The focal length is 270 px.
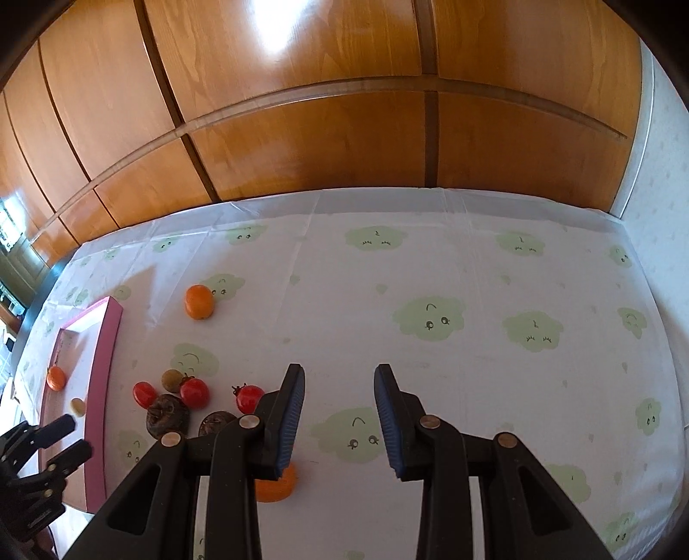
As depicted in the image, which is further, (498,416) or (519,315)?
(519,315)

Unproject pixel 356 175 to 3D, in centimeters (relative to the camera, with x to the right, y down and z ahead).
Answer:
(2.6, -19.3, 37.5)

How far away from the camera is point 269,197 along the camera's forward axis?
39.8 centimetres

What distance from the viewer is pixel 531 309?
0.21m

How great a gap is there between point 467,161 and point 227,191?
0.41 m

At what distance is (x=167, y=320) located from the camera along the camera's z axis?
0.28 m

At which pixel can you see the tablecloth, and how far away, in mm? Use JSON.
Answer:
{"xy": [516, 280], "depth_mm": 237}

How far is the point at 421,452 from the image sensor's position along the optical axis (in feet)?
0.22

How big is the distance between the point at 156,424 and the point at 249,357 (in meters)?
0.11

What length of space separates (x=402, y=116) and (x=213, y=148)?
0.30m

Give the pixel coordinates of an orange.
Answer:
(277, 484)

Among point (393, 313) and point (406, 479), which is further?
point (393, 313)

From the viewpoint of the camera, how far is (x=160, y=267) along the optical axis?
0.34 meters

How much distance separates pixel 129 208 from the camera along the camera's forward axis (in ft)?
1.53

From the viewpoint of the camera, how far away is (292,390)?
93mm

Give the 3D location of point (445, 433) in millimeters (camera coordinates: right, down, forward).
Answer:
(33, 41, 70)

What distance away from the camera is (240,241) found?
1.116 feet

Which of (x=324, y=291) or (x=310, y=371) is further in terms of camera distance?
(x=324, y=291)

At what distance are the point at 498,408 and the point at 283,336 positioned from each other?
7.86 inches
